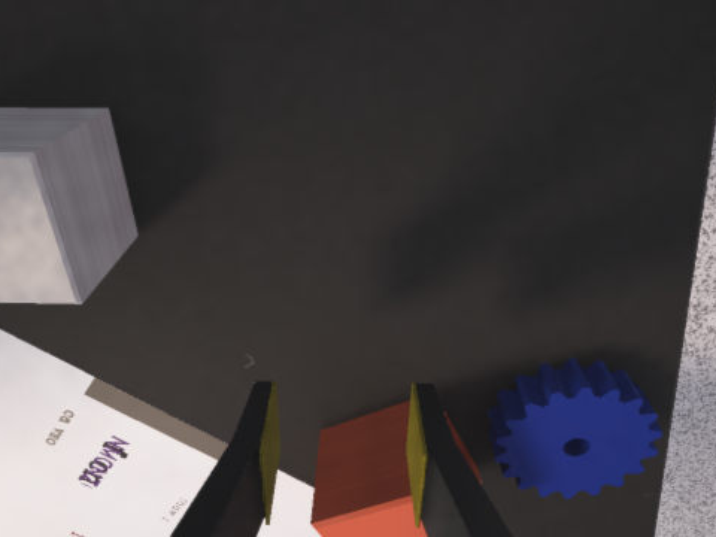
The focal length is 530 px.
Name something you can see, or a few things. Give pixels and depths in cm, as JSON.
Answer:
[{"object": "cube", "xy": [8, 203], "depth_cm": 10.5}, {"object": "gear", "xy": [569, 415], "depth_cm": 16.3}, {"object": "block", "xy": [369, 478], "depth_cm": 15.9}]

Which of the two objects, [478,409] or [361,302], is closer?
[361,302]

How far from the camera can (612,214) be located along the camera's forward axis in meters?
0.143

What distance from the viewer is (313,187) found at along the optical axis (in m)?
0.140

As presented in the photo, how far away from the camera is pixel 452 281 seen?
6.07 inches

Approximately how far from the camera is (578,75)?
125 mm

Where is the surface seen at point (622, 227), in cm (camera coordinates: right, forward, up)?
(7.1, 14.4, 1.1)

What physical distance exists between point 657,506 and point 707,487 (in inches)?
49.05

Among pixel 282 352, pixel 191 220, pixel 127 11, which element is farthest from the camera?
pixel 282 352

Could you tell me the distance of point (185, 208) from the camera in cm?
14.4

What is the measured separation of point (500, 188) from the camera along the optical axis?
0.139 m

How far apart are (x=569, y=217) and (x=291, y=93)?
0.259 feet

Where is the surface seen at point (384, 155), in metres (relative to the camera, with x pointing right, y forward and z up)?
(0.007, 0.136, 0.029)

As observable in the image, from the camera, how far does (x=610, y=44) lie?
0.398 feet

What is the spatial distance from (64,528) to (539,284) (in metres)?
0.216

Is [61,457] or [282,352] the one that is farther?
[61,457]

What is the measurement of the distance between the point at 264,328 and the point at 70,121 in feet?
0.257

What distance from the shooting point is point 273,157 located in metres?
0.136
